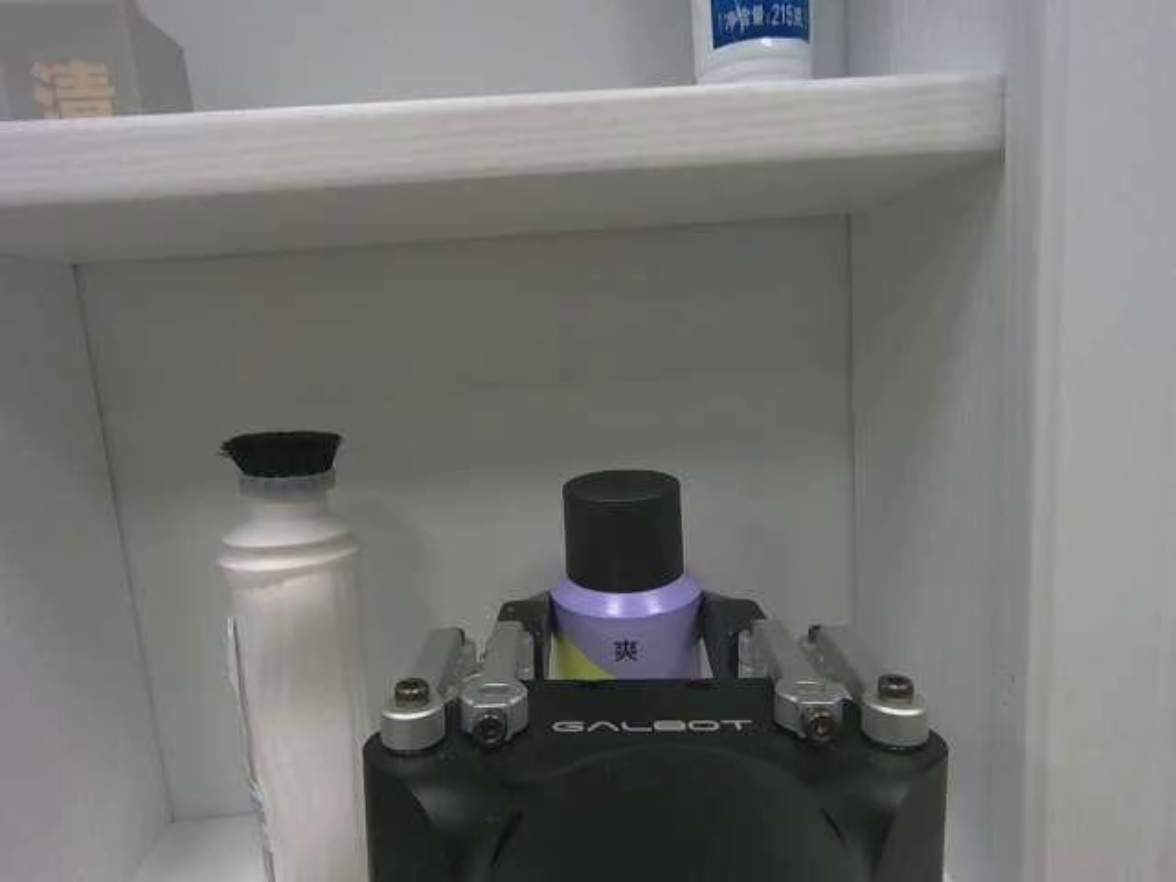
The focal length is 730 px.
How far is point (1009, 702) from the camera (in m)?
0.177
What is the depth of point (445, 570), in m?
0.271
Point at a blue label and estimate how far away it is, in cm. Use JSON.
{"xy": [748, 26], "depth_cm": 20.0}
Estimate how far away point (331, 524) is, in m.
0.210
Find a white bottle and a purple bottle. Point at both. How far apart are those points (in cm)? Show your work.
White bottle: at (296, 653), depth ≈ 20.3 cm
Purple bottle: at (627, 598), depth ≈ 20.6 cm
Gap in the image plane ≈ 9.4 cm
Depth gap = 20.6 - 20.3 = 0.3 cm
Total distance = √(gap in the image plane² + depth gap²) = √(9.4² + 0.3²) = 9.4 cm
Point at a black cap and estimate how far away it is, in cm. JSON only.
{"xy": [621, 515], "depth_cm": 20.3}
